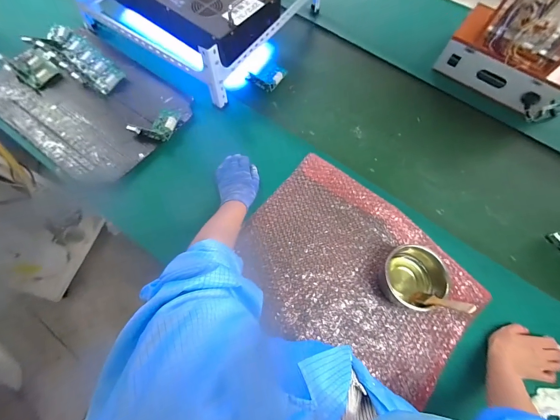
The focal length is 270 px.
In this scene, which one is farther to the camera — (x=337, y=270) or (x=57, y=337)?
(x=57, y=337)

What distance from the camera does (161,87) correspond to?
74.5cm

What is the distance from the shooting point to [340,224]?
622mm

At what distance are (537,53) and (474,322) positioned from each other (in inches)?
27.64

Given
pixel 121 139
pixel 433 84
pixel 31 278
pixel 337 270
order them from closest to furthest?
pixel 337 270, pixel 121 139, pixel 433 84, pixel 31 278

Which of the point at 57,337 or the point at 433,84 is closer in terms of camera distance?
the point at 433,84

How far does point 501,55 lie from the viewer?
696mm

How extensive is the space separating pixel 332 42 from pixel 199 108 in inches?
20.79

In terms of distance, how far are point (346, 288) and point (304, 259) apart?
0.108m

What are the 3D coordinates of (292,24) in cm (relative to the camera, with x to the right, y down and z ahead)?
(4.2, -62.4, 89.7)

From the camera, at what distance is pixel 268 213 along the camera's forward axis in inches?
24.39

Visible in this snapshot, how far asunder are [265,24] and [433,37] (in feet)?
1.802

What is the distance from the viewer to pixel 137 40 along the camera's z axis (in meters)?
0.717

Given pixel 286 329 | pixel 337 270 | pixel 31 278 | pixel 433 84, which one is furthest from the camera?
pixel 31 278

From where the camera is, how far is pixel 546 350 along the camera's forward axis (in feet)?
1.718

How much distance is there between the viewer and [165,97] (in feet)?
2.408

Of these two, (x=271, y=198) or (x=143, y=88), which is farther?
(x=143, y=88)

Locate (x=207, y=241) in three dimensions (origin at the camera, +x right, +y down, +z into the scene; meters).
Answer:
(-0.108, 0.047, 0.400)

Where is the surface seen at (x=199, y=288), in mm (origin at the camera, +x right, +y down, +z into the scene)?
(-87, 85, 288)

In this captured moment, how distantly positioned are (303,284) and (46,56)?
960 millimetres

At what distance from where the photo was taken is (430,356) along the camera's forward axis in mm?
526

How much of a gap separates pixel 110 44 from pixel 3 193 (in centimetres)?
126.1

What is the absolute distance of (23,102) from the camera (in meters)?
0.723
